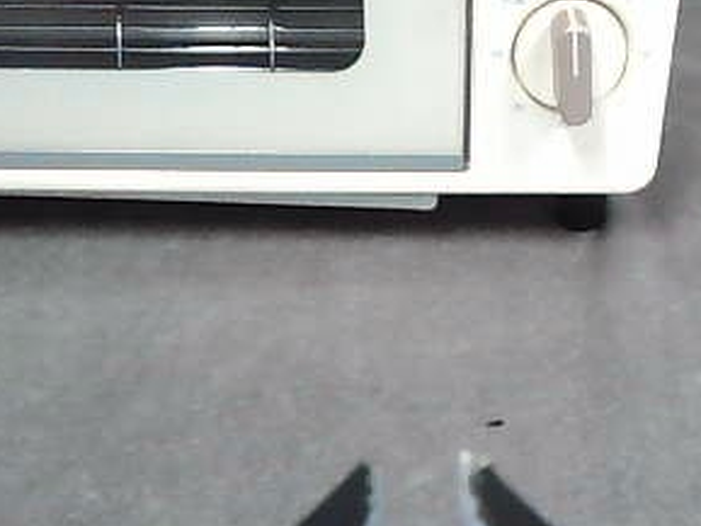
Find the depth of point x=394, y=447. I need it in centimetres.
approximately 30.5 cm
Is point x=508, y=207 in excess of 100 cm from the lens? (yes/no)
no
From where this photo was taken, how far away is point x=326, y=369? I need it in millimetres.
approximately 336 mm
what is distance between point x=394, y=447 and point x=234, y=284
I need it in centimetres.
approximately 9.8 cm
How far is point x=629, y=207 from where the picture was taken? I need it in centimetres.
approximately 41.4 cm
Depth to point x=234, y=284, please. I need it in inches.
approximately 14.8 in
